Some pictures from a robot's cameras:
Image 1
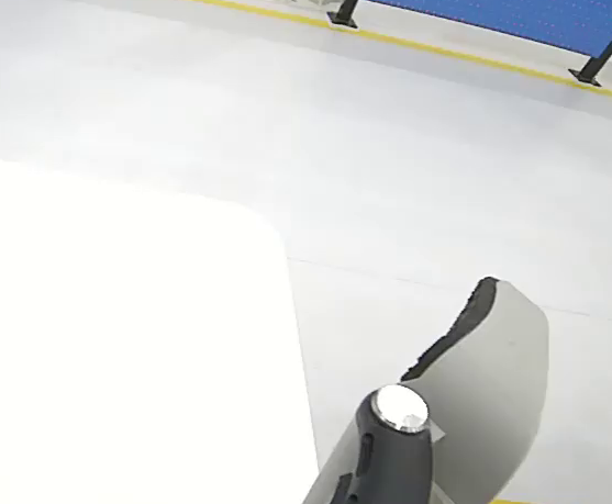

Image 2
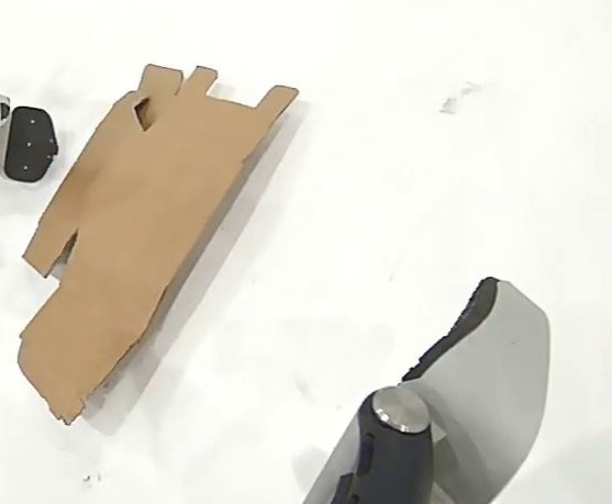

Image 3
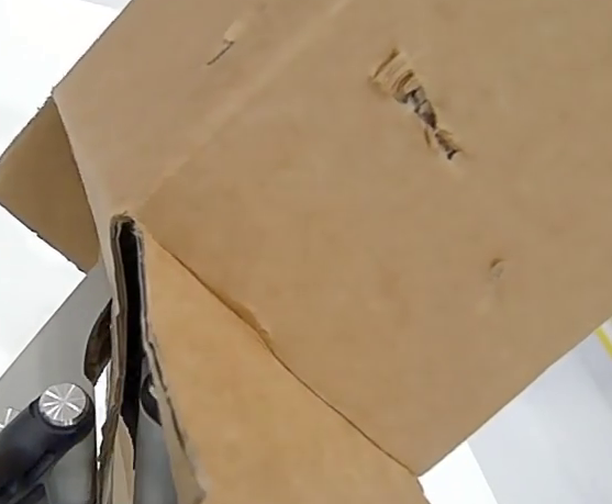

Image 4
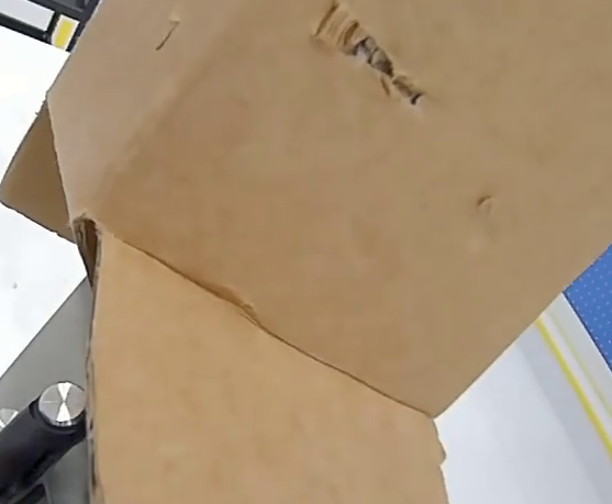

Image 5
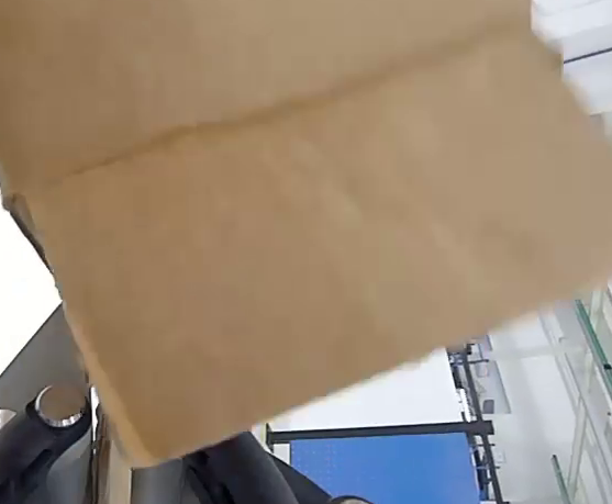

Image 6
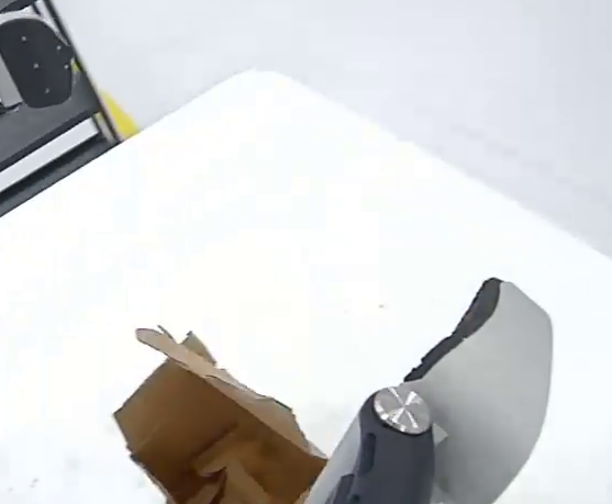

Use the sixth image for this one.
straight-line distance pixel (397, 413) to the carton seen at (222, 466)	0.3 meters.
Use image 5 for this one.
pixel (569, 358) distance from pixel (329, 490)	4.0 meters.
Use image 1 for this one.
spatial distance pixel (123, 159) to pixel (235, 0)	1.5 meters.
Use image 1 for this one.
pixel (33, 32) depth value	1.8 meters.
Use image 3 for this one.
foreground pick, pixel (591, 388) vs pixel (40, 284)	Pixel (40, 284).
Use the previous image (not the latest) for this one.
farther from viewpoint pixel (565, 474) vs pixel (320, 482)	Pixel (565, 474).
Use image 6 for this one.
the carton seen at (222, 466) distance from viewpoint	0.3 meters.
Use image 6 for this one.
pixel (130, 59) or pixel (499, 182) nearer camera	Pixel (499, 182).
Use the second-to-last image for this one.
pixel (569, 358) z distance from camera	6.1 meters.
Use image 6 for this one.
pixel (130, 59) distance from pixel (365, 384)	2.2 meters.
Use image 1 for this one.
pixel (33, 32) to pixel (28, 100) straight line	0.5 meters.
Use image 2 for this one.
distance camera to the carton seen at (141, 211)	0.3 meters.
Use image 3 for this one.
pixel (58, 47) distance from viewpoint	0.4 meters.
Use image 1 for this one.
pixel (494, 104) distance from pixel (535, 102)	0.3 meters.
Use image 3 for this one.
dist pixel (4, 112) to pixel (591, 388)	2.4 meters.
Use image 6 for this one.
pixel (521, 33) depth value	1.8 meters.
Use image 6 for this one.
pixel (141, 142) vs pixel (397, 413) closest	Pixel (397, 413).
